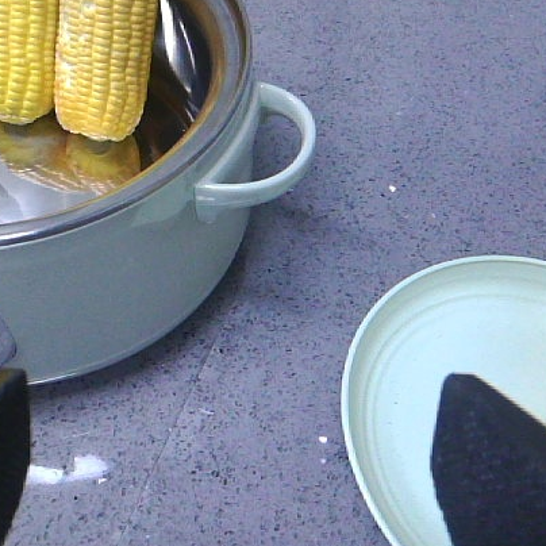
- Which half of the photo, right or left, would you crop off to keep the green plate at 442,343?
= left
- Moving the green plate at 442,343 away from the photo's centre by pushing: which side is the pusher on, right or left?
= left
